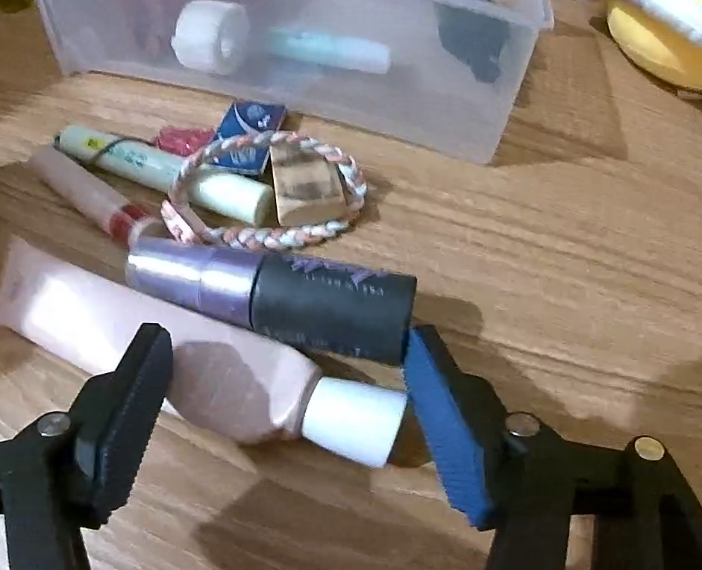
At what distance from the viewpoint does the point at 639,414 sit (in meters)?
0.133

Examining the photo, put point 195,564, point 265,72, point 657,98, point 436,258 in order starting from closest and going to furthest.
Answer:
point 195,564
point 436,258
point 265,72
point 657,98

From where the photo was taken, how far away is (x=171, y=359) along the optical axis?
112 millimetres

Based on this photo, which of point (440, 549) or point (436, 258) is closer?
point (440, 549)

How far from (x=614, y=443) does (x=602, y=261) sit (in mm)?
74

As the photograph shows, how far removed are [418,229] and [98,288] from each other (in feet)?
0.375

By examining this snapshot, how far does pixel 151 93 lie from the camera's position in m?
0.211

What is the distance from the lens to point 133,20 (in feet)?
0.588

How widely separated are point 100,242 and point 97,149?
43mm

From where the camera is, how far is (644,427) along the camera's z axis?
13.0 cm

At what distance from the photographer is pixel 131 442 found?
7.8 centimetres

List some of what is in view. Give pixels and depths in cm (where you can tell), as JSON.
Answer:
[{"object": "white cap", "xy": [353, 419], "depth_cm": 10.9}, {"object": "pink tube", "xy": [218, 367], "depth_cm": 11.5}, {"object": "braided bracelet", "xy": [338, 188]}, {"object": "purple-and-black tube", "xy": [278, 292], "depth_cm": 12.2}]

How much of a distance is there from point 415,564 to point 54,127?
247mm

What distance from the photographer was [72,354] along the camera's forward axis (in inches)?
4.75

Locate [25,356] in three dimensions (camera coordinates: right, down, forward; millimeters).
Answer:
(-108, 28, 127)

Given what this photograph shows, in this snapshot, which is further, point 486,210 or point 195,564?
point 486,210

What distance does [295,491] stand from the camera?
11.7cm

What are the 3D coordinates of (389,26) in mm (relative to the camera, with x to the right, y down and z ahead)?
(17, -94, 150)
